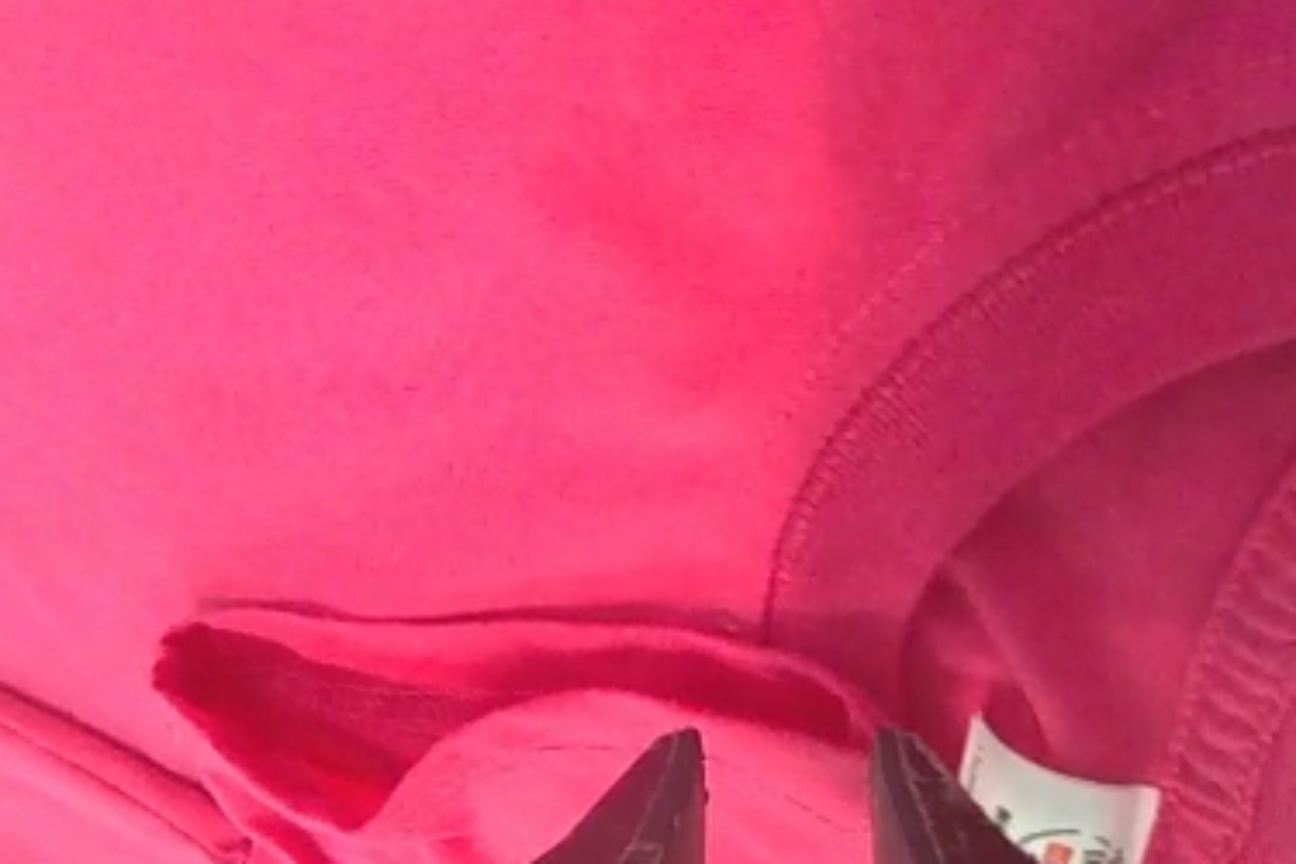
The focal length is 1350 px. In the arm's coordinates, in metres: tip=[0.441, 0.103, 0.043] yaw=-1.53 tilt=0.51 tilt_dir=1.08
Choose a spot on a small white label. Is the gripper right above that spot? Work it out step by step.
Small white label: pixel (1086, 827)
Going straight down, the gripper lands at: (870, 641)
Gap right in the image ≈ 0.032 m
Gap up in the image ≈ -0.012 m
Image right, in the arm's axes = (cos(yaw), sin(yaw)) = (cos(-1.53), sin(-1.53)) = (0.041, -0.999)
Image up, in the arm's axes = (-sin(yaw), cos(yaw)) = (0.999, 0.041)
Move = gap right * image right + gap up * image up = 0.032 * (0.041, -0.999) + (-0.012) * (0.999, 0.041) = (-0.011, -0.032) m
New position = tip + move = (0.441, 0.103) + (-0.011, -0.032) = (0.430, 0.071) m
Length of the move = sqrt((-0.011)^2 + (-0.032)^2) = 0.034 m
Lined up (within 0.02 m)? 0.034 >= 0.02, so no
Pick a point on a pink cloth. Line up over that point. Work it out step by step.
Pink cloth: pixel (395, 288)
Going straight down, the gripper lands at: (870, 641)
Gap right in the image ≈ -0.069 m
Gap up in the image ≈ 0.033 m
Image right, in the arm's axes = (cos(yaw), sin(yaw)) = (cos(-1.53), sin(-1.53)) = (0.041, -0.999)
Image up, in the arm's axes = (-sin(yaw), cos(yaw)) = (0.999, 0.041)
Move = gap right * image right + gap up * image up = -0.069 * (0.041, -0.999) + 0.033 * (0.999, 0.041) = (0.030, 0.070) m
New position = tip + move = (0.441, 0.103) + (0.030, 0.070) = (0.471, 0.173) m
Length of the move = sqrt(0.030^2 + 0.070^2) = 0.076 m
Lined up already (within 0.02 m)? 0.076 >= 0.02, so no
